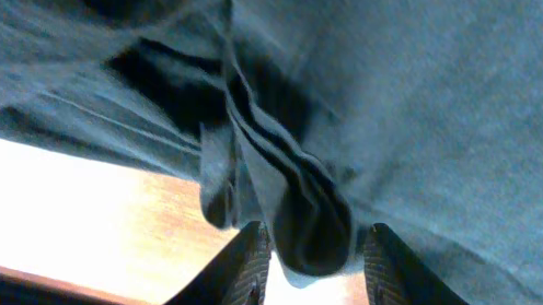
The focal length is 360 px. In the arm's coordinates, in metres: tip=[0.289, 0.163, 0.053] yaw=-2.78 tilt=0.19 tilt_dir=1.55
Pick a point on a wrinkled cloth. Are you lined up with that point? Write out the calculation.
Wrinkled cloth: pixel (286, 79)
Going straight down, the gripper lands at: (324, 137)
Gap right in the image ≈ -0.013 m
Gap up in the image ≈ 0.022 m
Image right, in the arm's axes = (cos(yaw), sin(yaw)) = (cos(-2.78), sin(-2.78)) = (-0.935, -0.354)
Image up, in the arm's axes = (-sin(yaw), cos(yaw)) = (0.354, -0.935)
Move = gap right · image right + gap up · image up = -0.013 · (-0.935, -0.354) + 0.022 · (0.354, -0.935) = (0.020, -0.016) m
New position = tip + move = (0.289, 0.163) + (0.020, -0.016) = (0.309, 0.147) m
Distance to move = √(0.020² + (-0.016)²) = 0.026 m
Lined up (within 0.02 m)? 0.026 ≥ 0.02, so no
